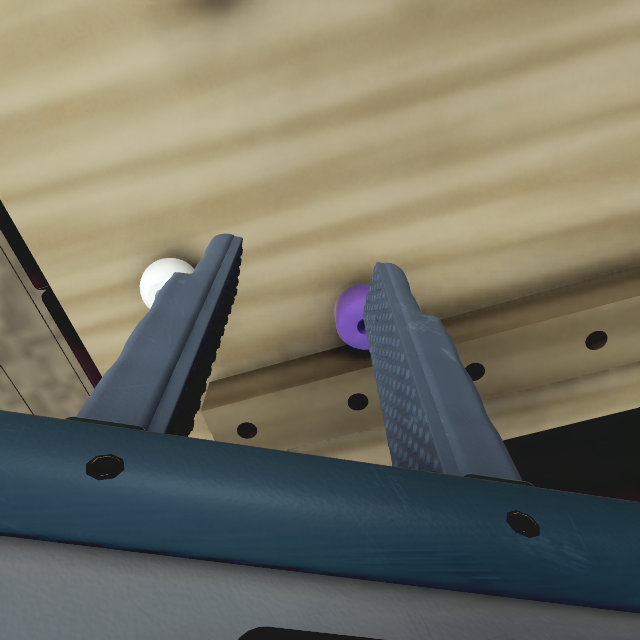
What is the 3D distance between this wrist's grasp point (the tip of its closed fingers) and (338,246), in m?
0.079

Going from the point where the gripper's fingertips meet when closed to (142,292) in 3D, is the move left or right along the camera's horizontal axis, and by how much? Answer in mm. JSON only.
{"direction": "left", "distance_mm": 84}

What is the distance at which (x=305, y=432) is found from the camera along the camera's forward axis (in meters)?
0.299

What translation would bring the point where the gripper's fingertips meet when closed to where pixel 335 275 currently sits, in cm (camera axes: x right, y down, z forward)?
(1.4, -0.8, 8.2)

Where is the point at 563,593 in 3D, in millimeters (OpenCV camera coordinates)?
(31, 34, 66)

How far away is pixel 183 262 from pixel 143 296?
27 mm

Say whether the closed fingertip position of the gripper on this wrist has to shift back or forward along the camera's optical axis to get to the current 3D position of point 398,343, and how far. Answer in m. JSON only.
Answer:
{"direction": "back", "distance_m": 0.059}

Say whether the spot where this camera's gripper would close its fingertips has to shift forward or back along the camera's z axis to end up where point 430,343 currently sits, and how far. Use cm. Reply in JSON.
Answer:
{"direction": "back", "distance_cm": 6.1}

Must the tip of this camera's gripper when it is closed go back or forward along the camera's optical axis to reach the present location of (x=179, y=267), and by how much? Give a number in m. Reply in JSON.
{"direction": "forward", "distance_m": 0.059}

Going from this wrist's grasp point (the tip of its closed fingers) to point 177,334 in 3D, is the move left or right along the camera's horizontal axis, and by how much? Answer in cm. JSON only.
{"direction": "left", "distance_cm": 2.8}

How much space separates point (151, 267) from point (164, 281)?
0.012 meters

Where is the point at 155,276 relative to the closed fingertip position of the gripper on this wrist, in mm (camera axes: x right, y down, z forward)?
(-76, -5, 54)

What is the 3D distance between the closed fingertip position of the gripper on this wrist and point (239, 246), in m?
0.031

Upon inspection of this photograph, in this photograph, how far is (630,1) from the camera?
23.4 cm

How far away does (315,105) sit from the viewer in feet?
0.822

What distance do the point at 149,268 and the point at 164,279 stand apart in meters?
0.012

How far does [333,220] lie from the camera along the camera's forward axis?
0.904ft

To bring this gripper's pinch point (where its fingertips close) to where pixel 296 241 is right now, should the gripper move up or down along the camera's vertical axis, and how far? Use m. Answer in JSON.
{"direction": "up", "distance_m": 0.025}

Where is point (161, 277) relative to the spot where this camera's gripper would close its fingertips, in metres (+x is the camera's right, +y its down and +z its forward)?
(-0.073, -0.004, 0.054)

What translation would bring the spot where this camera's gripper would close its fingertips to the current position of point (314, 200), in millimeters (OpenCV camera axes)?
(3, -45, 63)
